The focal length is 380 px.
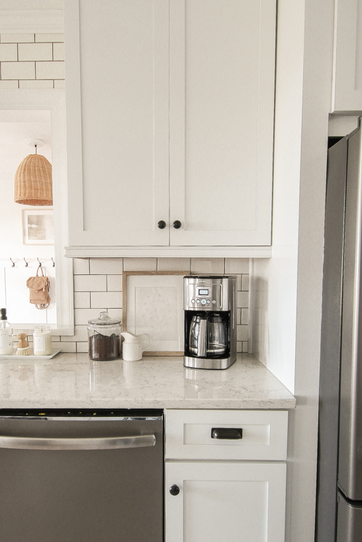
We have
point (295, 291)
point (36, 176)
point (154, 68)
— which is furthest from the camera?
point (36, 176)

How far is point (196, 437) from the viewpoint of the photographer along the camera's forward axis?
4.01 ft

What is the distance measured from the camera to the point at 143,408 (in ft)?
3.99

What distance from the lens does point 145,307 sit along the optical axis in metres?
1.90

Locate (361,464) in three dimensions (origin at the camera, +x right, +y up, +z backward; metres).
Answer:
(0.50, -0.54, -1.03)

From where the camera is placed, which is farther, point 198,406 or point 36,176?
point 36,176

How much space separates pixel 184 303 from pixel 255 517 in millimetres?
810

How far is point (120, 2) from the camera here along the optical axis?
1.54 meters

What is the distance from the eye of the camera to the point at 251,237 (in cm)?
155

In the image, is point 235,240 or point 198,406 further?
point 235,240

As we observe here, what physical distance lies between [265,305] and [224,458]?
668 mm

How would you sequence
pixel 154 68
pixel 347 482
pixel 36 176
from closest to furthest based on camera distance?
1. pixel 347 482
2. pixel 154 68
3. pixel 36 176

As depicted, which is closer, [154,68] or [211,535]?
[211,535]

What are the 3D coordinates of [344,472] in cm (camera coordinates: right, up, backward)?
(47, -59, -107)

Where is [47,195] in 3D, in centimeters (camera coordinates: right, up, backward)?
(-66, 36, -188)

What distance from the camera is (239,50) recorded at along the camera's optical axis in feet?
5.05

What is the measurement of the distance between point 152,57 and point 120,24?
18cm

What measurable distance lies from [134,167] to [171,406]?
3.06 ft

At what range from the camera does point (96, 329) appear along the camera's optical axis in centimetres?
174

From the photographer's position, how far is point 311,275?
1.25m

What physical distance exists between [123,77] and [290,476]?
1.59 m

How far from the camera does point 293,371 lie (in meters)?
1.25

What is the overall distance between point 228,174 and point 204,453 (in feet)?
3.44
